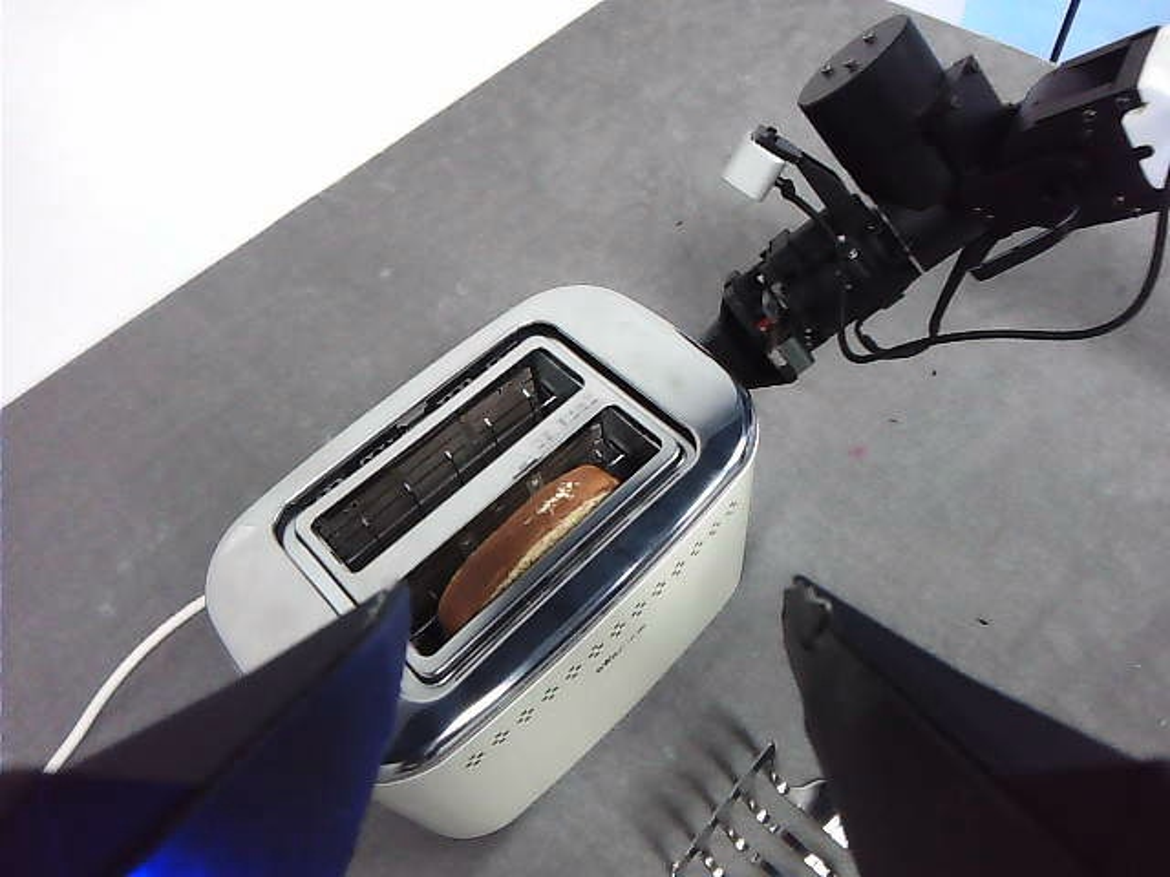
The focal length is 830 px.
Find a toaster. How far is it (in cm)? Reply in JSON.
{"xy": [578, 379], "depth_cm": 41.0}
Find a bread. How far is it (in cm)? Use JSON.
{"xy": [558, 507], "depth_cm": 37.3}
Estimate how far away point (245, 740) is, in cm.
8.3
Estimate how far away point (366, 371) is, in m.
0.657
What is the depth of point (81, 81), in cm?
58.6
